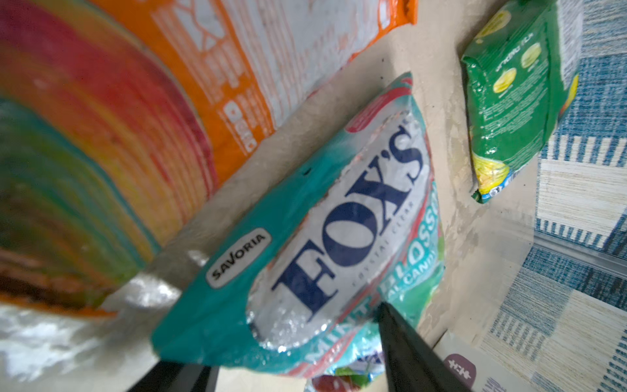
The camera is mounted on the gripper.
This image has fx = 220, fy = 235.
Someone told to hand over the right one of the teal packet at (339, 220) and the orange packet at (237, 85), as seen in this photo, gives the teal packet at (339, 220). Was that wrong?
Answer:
No
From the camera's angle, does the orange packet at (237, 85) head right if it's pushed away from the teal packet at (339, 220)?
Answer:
No
